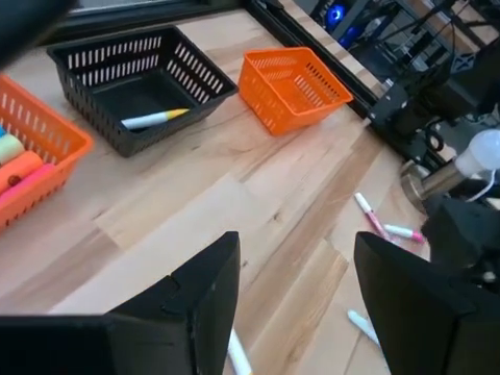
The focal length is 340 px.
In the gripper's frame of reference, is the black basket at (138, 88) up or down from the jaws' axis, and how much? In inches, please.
up 1.4 inches
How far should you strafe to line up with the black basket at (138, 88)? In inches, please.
left 6.3 inches
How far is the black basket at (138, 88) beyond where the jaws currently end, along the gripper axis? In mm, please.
301 millimeters
